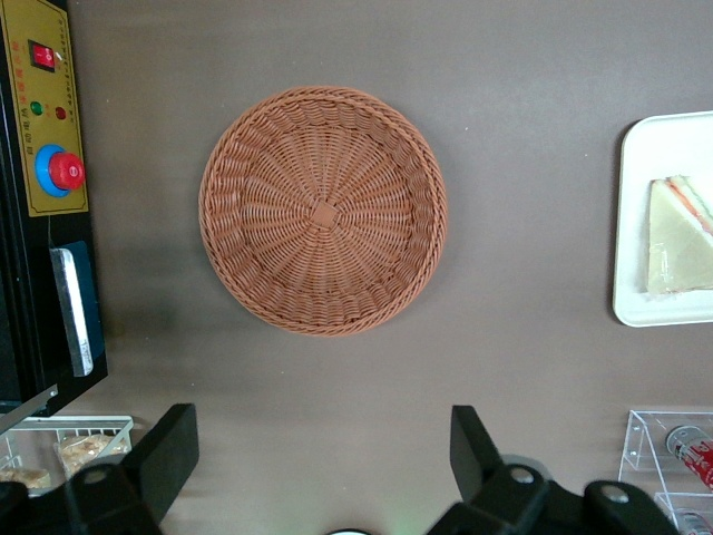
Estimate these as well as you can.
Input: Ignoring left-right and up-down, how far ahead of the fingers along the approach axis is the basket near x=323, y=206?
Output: ~39.5cm.
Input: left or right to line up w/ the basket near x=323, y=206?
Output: Left.
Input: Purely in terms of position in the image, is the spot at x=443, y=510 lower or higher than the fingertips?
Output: Lower.
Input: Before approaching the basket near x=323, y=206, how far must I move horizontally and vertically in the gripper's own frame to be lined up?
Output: Left by 3.0cm, then up by 7.1cm.
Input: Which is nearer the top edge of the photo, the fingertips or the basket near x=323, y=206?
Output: The basket near x=323, y=206.
